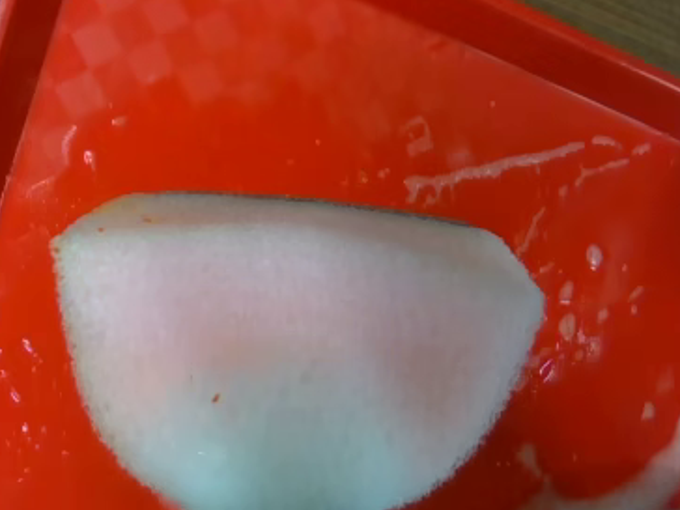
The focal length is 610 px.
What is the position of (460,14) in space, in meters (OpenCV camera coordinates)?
(0.043, -0.087, 0.227)

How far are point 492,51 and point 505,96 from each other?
17mm

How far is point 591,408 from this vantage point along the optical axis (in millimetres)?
255

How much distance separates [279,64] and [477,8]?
7.5cm

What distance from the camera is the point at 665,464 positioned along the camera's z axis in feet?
0.881

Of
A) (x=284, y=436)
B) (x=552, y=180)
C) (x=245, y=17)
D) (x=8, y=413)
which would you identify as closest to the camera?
(x=284, y=436)

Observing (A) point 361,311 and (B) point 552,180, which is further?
(B) point 552,180

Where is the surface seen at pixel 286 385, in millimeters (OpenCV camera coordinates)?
(-6, 16, 71)

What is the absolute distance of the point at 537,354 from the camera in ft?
0.810

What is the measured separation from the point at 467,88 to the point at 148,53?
117mm

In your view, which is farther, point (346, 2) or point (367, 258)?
point (346, 2)

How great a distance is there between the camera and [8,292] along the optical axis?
0.185 m

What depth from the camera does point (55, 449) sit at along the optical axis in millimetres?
190

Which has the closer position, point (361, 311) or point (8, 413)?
point (361, 311)

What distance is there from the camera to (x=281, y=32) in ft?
0.696

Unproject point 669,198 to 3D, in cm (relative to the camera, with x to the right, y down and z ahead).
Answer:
(13.7, -2.3, 26.5)

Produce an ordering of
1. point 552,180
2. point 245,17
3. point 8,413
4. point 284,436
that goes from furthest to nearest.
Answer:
point 552,180 → point 245,17 → point 8,413 → point 284,436

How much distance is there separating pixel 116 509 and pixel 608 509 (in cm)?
20.0

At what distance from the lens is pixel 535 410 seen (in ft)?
0.811

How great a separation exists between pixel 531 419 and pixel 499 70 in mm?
137

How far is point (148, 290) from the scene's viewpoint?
0.071 m

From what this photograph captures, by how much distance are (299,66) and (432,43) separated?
5.2cm

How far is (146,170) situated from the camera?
198 millimetres
